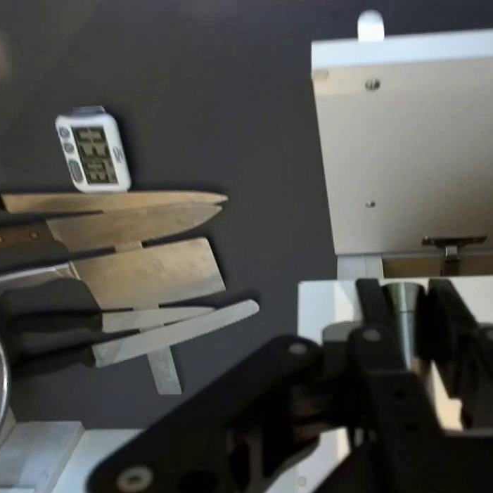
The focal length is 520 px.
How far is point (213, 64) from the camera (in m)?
0.494
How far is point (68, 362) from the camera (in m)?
0.705
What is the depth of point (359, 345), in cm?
12.2
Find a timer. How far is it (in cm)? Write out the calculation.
Position in the image: (93, 151)
Opposite edges: (81, 108), (106, 192)
Span in pixels = √((106 − 81)² + (192 − 108)²) = 88 px
Real span ≈ 8.8 cm
Distance from the camera = focal length × real span / span in pixels = 520 × 8.8 / 88 = 52.0 cm
